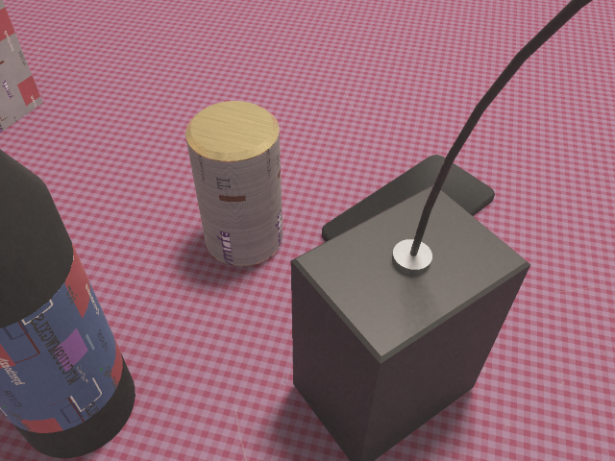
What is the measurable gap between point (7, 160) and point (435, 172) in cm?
38.8

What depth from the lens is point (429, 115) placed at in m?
0.62

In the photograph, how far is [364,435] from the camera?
33.3 centimetres

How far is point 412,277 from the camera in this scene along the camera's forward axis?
30.2 centimetres

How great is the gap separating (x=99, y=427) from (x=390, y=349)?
0.21 metres

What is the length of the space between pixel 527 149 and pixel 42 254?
1.560 feet

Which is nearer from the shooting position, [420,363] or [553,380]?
[420,363]

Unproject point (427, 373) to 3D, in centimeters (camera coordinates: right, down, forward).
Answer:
(6.6, 7.8, 32.4)

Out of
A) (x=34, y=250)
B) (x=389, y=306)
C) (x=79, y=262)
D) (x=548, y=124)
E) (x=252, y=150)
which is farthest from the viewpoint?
(x=548, y=124)

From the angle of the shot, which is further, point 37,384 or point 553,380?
point 553,380

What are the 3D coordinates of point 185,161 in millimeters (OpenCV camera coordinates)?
(-118, -67, 571)

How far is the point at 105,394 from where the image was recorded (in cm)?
35.8

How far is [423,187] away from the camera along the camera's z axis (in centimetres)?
53.8

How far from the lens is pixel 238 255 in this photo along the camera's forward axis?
18.54 inches

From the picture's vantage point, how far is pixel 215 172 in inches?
15.97

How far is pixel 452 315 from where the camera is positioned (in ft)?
0.95

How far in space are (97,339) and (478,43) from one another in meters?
0.58
